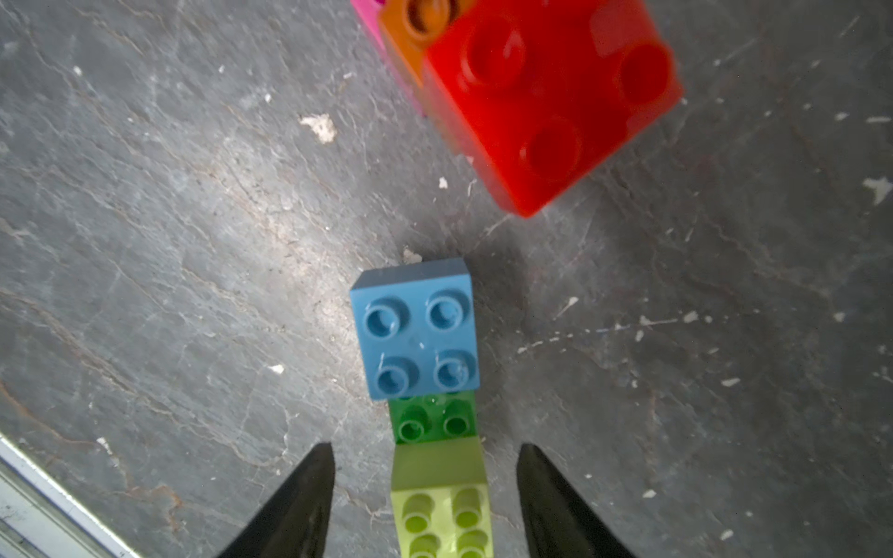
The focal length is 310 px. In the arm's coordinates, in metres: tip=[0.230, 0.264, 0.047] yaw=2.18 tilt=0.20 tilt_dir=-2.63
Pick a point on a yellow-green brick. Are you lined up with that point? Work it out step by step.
Yellow-green brick: at (438, 475)
Spot straight below the gripper: (431, 416)
Offset right in the picture ≈ 0.002 m
Offset up in the picture ≈ -0.011 m
Picture right, in the arm's axes = (cos(yaw), sin(yaw)) = (cos(2.18), sin(2.18)) = (-0.572, 0.820)
Picture up, in the arm's axes = (-sin(yaw), cos(yaw)) = (-0.820, -0.572)
Move = offset right · picture right + offset up · picture up = 0.002 · (-0.572, 0.820) + (-0.011) · (-0.820, -0.572) = (0.008, 0.008) m
Goal = tip + move = (0.230, 0.264) + (0.008, 0.008) = (0.238, 0.272) m
Length of the move = √(0.008² + 0.008²) = 0.011 m
Lined up (within 0.02 m)? 0.011 < 0.02, so yes
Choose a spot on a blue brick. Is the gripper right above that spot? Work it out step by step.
Blue brick: at (414, 307)
Spot straight below the gripper: (431, 416)
Offset right in the picture ≈ -0.005 m
Offset up in the picture ≈ 0.046 m
Picture right, in the arm's axes = (cos(yaw), sin(yaw)) = (cos(2.18), sin(2.18)) = (-0.572, 0.820)
Picture up, in the arm's axes = (-sin(yaw), cos(yaw)) = (-0.820, -0.572)
Move = offset right · picture right + offset up · picture up = -0.005 · (-0.572, 0.820) + 0.046 · (-0.820, -0.572) = (-0.035, -0.030) m
Goal = tip + move = (0.230, 0.264) + (-0.035, -0.030) = (0.195, 0.234) m
Length of the move = √((-0.035)² + (-0.030)²) = 0.046 m
Lined up (within 0.02 m)? 0.046 ≥ 0.02, so no
